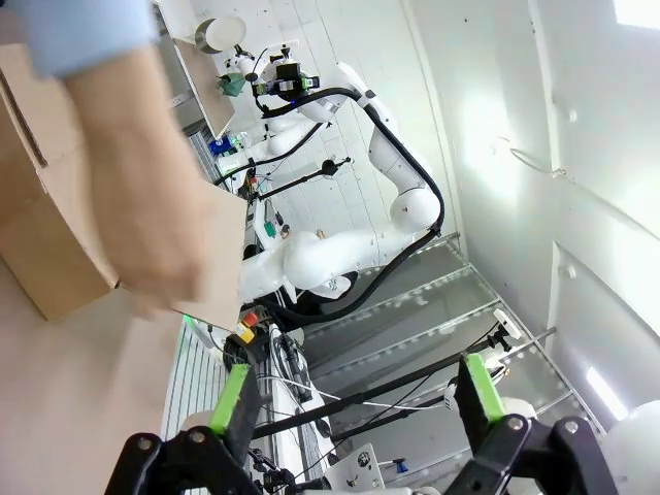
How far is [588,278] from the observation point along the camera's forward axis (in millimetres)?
2287

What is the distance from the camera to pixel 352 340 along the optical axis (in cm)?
394.4

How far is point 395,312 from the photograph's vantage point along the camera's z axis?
403.4 cm

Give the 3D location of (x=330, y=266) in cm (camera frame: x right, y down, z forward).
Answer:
(-1.7, 0.0, 89.2)

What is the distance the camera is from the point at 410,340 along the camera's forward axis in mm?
3697

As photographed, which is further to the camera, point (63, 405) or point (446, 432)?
point (446, 432)

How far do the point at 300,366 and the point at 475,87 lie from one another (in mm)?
2559

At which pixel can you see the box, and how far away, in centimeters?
[52,242], 25.3 centimeters

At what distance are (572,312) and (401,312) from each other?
73.37 inches

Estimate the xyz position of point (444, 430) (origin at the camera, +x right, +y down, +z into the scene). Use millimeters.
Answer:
(883, 1350, 2781)

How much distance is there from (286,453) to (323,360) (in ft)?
9.814

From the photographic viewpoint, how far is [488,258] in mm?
3773

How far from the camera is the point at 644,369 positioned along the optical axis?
186.2cm

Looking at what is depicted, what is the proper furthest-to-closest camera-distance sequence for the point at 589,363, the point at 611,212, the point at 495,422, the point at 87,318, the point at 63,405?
the point at 589,363
the point at 611,212
the point at 87,318
the point at 63,405
the point at 495,422

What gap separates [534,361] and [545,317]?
1.433 feet

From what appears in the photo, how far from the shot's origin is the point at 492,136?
2777mm

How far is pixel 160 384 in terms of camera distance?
45.8 cm

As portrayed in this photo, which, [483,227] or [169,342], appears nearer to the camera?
[169,342]
